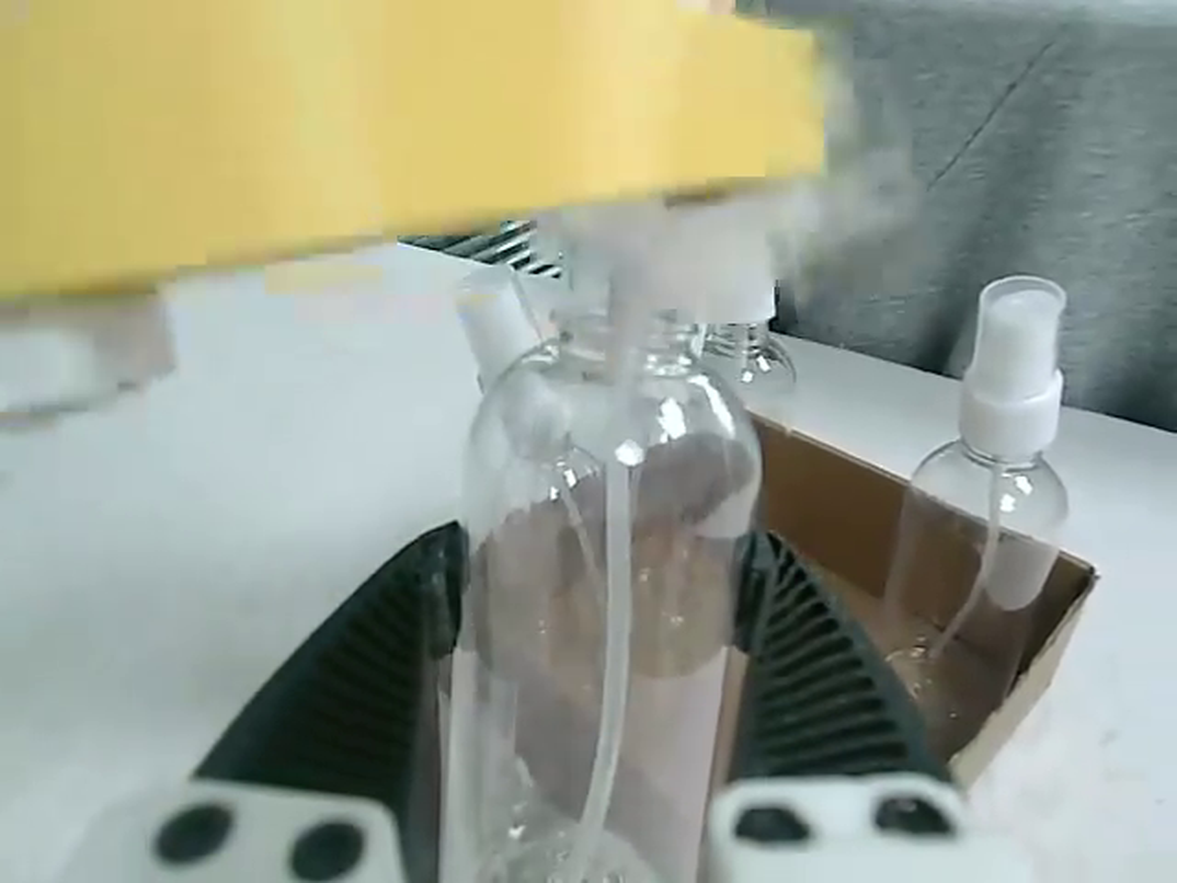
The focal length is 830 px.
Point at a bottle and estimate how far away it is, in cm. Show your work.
Location: (611, 492)
Edge pixels: (470, 564), (732, 581)
Size in the image = √((732 − 470)² + (581 − 564)²) = 263 px
Real size ≈ 4.0 cm
Distance from the camera = focal length × real size / size in the image = 830 × 4.0 / 263 = 12.6 cm
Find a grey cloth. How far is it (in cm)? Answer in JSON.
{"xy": [1039, 114], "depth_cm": 38.7}
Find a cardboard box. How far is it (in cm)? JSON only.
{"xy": [828, 501], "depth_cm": 32.6}
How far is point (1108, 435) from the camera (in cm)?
44.7
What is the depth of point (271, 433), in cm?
43.6
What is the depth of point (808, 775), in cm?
8.2
